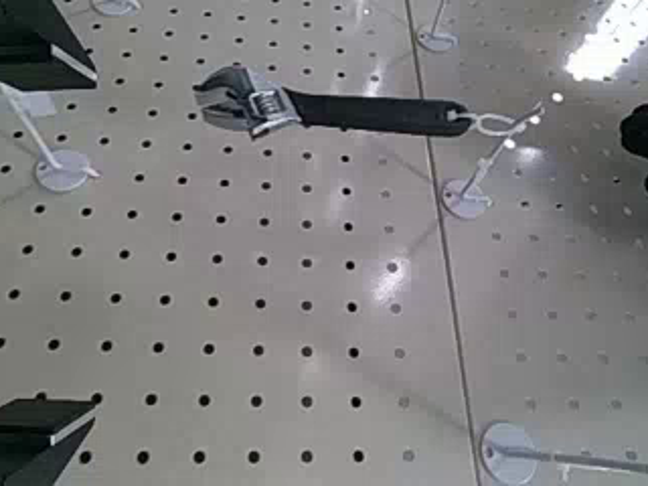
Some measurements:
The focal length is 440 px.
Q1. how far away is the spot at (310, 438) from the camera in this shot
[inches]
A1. Roughly 10 inches from the viewpoint.

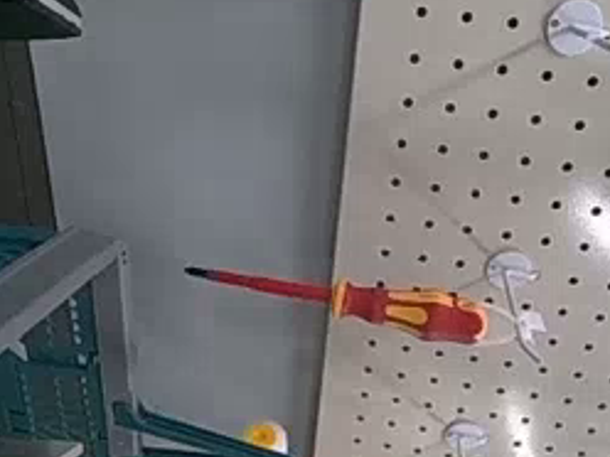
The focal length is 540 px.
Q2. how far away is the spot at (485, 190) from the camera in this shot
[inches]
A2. Roughly 15 inches from the viewpoint.

